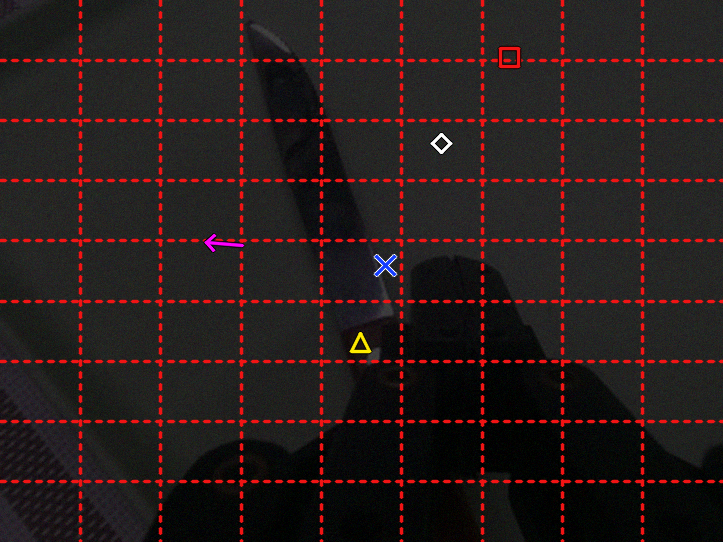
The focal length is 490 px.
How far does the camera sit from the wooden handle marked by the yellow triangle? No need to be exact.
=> approximately 0.10 m
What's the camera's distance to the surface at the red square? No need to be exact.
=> approximately 0.15 m
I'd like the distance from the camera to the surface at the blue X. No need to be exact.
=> approximately 0.13 m
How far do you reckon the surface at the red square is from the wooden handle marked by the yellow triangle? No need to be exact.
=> approximately 0.11 m
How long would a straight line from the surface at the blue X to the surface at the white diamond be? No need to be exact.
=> approximately 0.04 m
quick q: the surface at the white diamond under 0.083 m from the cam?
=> no
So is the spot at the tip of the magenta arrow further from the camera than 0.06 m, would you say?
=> yes
